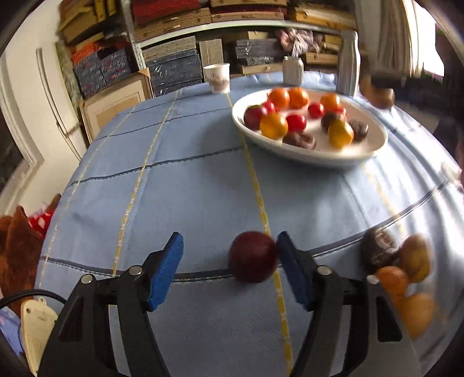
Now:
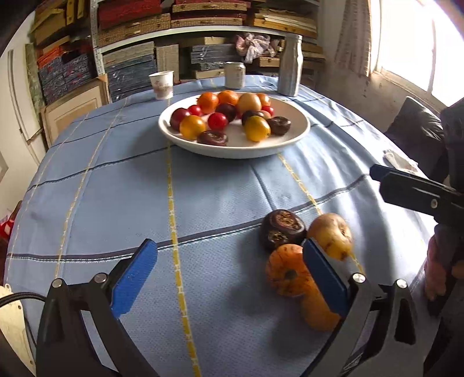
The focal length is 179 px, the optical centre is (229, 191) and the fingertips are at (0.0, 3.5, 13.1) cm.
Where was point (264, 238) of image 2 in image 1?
[367, 258]
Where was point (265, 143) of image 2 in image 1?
[348, 150]
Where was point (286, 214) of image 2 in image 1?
[384, 233]
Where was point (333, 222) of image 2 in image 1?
[422, 245]
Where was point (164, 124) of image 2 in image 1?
[239, 120]
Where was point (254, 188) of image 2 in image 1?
[346, 200]
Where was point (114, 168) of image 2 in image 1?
[179, 168]
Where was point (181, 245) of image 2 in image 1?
[282, 266]
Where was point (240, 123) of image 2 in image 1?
[319, 125]
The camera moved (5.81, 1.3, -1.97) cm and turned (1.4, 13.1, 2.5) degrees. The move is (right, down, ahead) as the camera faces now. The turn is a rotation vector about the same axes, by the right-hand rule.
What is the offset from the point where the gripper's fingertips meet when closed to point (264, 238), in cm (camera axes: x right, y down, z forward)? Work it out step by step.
In image 1: (367, 258)
Lens distortion: too large to triangulate
Estimated depth: about 14.5 cm
Right of the camera: about 2.9 cm
Down from the camera: about 4.0 cm
Offset = (right, down, depth) - fingertips = (2.9, 4.0, 14.5) - (0.0, 3.5, 13.1) = (2.9, 0.5, 1.4) cm
If I closed now, would that point be between the fingertips? maybe
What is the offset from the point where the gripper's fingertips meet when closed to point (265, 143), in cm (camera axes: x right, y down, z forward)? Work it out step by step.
In image 1: (348, 150)
Lens distortion: too large to triangulate
Estimated depth: about 25.6 cm
Right of the camera: about 5.3 cm
Down from the camera: about -7.0 cm
Offset = (right, down, depth) - fingertips = (5.3, -7.0, 25.6) - (0.0, 3.5, 13.1) = (5.3, -10.5, 12.5) cm
If I closed now, would that point be between the fingertips? no
